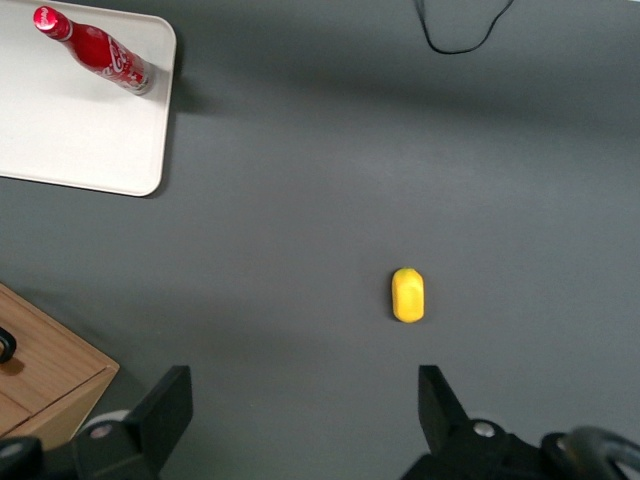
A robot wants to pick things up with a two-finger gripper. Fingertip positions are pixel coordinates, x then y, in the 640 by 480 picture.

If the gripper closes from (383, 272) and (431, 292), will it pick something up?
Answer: Yes

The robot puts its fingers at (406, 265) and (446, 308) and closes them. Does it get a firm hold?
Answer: No

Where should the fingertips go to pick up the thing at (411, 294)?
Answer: [[384, 295], [426, 291]]

